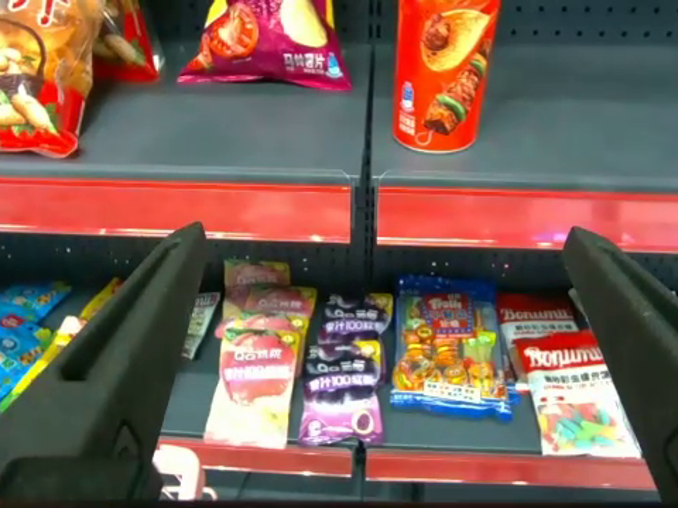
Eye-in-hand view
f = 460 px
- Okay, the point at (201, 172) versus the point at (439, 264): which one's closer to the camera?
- The point at (201, 172).
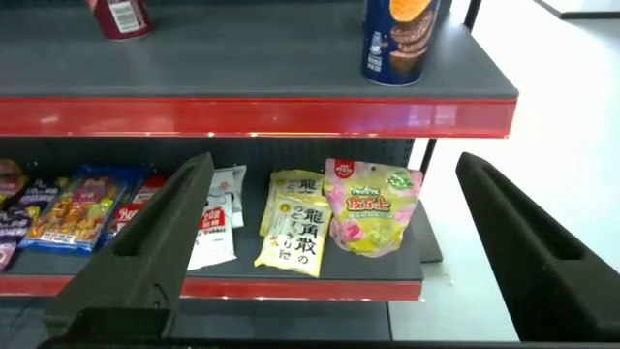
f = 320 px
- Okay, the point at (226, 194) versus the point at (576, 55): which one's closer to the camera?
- The point at (226, 194).
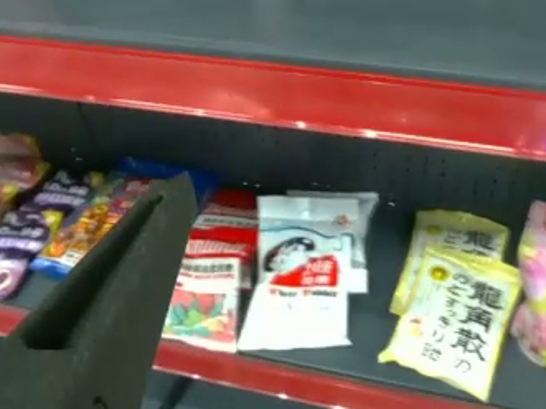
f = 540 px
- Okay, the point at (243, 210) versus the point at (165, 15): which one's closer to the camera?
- The point at (165, 15).
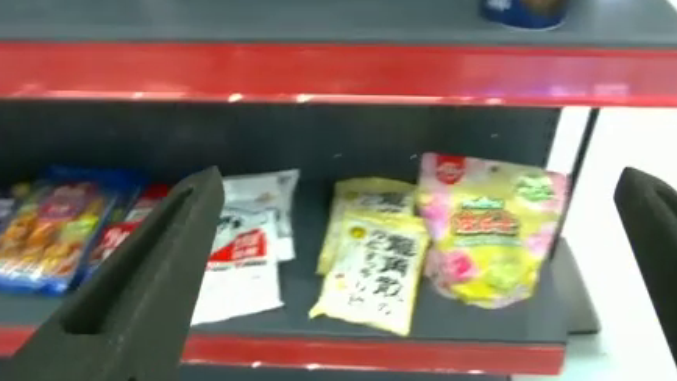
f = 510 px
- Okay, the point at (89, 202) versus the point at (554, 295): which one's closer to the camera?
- The point at (554, 295).
